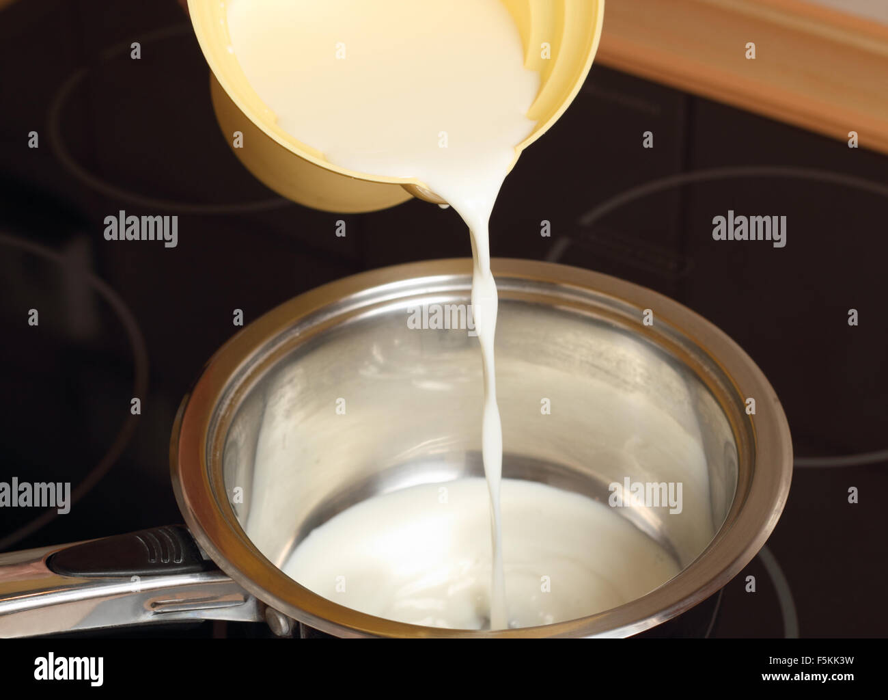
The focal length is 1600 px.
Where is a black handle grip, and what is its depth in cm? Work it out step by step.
Position in the image: (133, 555)
Opposite edges: (46, 562), (199, 550)
Apparent span = √((199 - 46)² + (562 - 550)²) = 153 px
Actual span ≈ 4.2 cm
Depth = focal length · actual span / apparent span = 1600 · 4.2 / 153 = 43.9 cm
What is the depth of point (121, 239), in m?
0.64
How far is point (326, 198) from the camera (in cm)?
54.1
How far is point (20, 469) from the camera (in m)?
0.55
